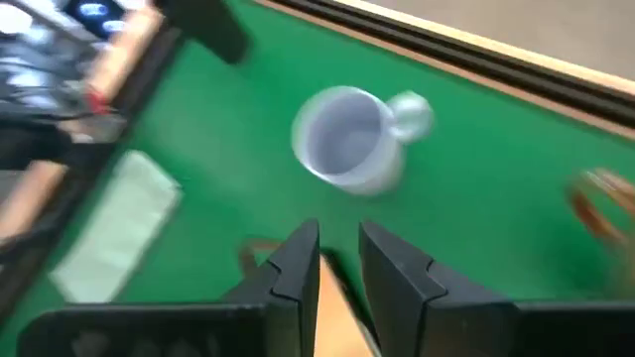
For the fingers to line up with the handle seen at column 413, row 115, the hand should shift 10.2 centimetres to the right.
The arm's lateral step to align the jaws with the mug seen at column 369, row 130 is 4.8 centimetres to the right.
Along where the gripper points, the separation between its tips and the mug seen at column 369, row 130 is 26.9 centimetres.
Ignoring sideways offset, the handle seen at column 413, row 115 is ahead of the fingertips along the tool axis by 28.7 centimetres.
